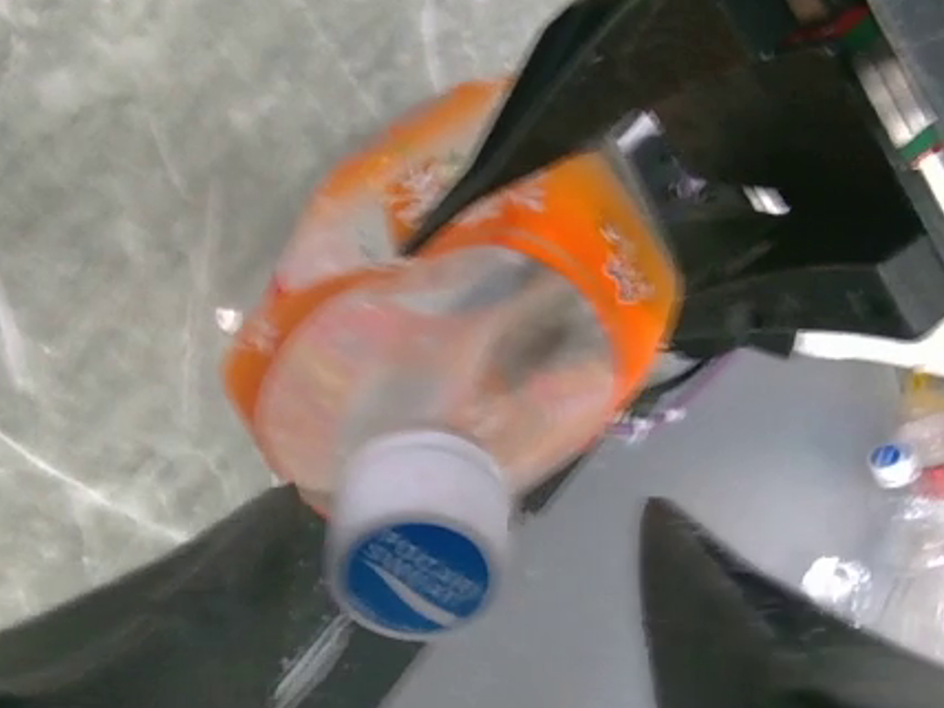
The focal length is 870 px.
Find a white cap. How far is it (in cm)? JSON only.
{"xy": [422, 515], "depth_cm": 13.2}
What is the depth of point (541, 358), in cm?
17.2
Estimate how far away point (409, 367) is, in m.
0.168
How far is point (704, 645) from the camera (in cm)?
8.9
